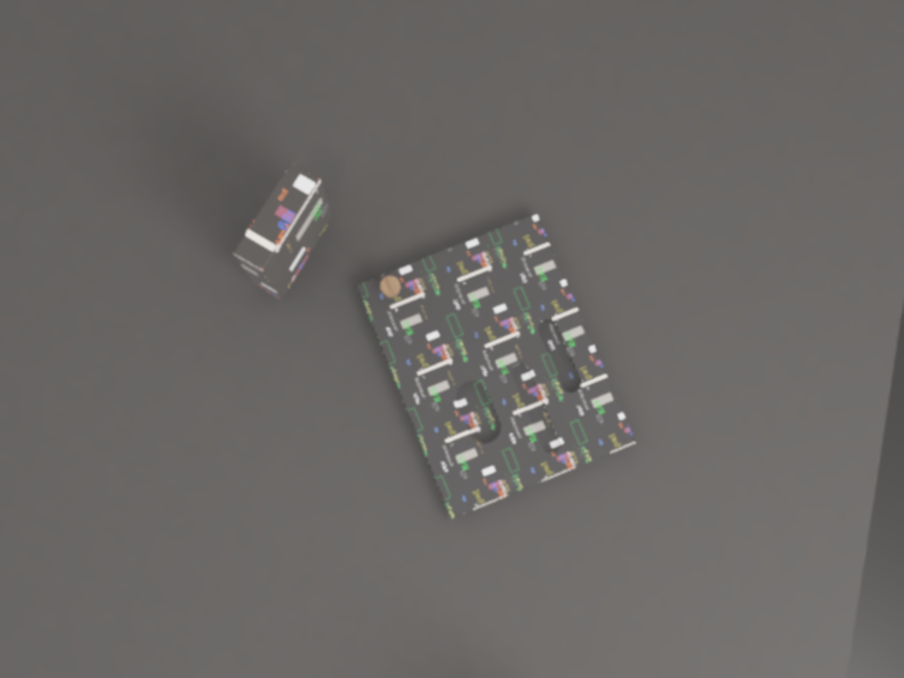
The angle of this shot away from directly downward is 10°.
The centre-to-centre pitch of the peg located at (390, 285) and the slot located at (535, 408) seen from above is 0.151 metres.
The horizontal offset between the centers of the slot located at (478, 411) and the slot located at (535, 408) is 0.045 metres.
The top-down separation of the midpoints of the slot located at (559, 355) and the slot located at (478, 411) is 0.079 metres.
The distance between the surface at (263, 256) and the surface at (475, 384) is 0.204 metres.
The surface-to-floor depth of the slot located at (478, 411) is 0.006 metres.
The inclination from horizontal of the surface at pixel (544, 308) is 0°.
